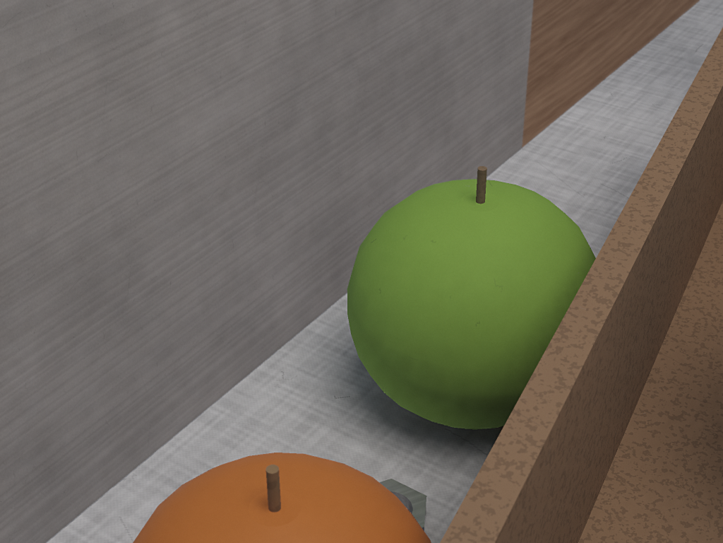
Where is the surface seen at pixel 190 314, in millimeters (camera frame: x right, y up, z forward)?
(-94, -24, 683)

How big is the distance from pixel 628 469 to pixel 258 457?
0.12 meters

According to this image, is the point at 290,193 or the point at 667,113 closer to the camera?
the point at 667,113

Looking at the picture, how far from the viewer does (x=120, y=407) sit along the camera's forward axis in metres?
0.66

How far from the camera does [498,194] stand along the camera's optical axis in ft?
1.10

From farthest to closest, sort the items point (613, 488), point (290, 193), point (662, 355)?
1. point (290, 193)
2. point (662, 355)
3. point (613, 488)

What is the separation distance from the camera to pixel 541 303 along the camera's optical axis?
1.043 feet

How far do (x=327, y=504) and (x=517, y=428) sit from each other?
0.04 metres

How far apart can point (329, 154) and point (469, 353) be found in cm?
44.6

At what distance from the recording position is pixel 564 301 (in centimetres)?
32.2

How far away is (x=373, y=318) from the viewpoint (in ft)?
1.08

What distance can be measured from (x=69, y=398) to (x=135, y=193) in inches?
4.26

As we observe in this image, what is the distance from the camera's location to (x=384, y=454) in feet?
1.14

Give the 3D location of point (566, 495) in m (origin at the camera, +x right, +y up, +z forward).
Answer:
(0.047, -0.051, 0.280)

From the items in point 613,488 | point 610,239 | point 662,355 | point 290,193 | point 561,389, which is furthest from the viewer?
point 290,193

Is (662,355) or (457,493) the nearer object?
(457,493)

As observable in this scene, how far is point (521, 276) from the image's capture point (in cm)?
31.7

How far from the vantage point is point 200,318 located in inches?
27.23

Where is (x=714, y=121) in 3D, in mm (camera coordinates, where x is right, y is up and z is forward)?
(108, 46, 375)

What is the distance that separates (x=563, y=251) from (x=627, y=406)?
50 millimetres

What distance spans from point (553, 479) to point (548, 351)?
1.06 inches

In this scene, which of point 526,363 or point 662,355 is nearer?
point 526,363

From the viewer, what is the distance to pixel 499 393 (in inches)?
12.73
